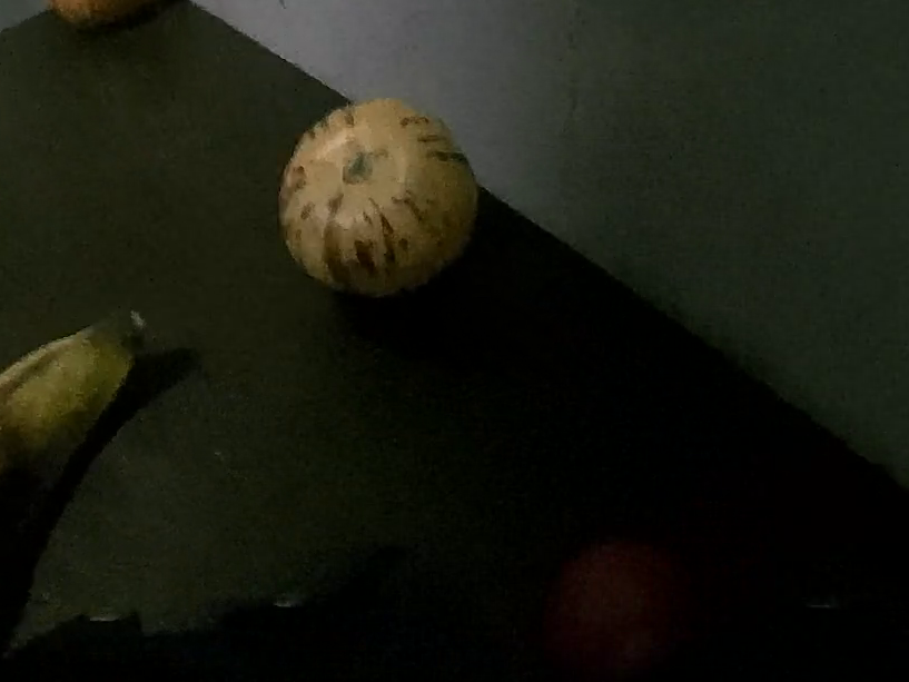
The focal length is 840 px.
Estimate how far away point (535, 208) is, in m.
0.26
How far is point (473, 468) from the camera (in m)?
0.20
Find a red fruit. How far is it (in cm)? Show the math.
Pixel: (621, 601)
Opposite edges: (546, 611), (693, 611)
Apparent span = 693 − 546 = 147 px
Real span ≈ 2.9 cm
Depth = focal length × real span / apparent span = 840 × 2.9 / 147 = 16.6 cm
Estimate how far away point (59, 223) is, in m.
0.26
